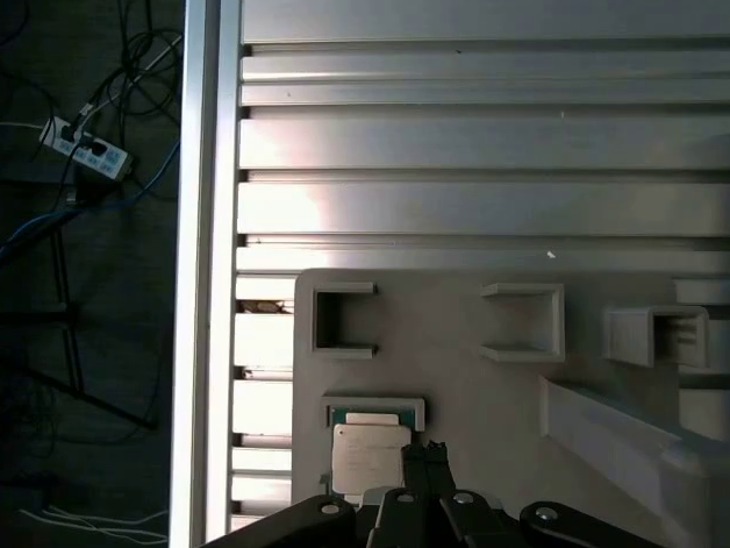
Q: Of point (81, 254) and point (592, 234), which sits deeper in the scene?
A: point (81, 254)
Q: What is the depth value of point (589, 121) (millimetres)?
A: 272 millimetres
Q: point (600, 234) further than 120 millimetres from cam
(Y/N)
A: Y
Q: How far is point (596, 340) from me, looking through this camera (millimetres)?
A: 260 millimetres
Q: I need to know: is point (687, 419) over 100 millimetres from the camera? (Y/N)
A: Y
Q: Please give distance of point (589, 121) from point (81, 254). Use millimetres.
A: 1213 millimetres
